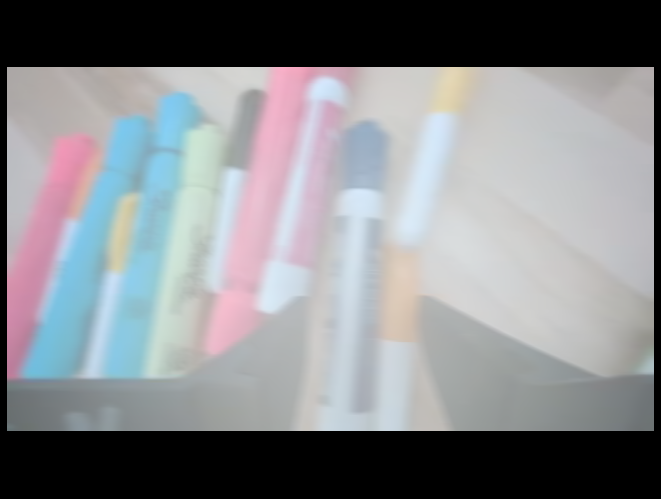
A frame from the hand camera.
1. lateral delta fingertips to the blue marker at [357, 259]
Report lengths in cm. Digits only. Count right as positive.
-0.2
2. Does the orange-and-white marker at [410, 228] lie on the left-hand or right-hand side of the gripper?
right
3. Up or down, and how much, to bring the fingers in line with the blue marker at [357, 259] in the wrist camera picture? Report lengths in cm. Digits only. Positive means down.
-1.2
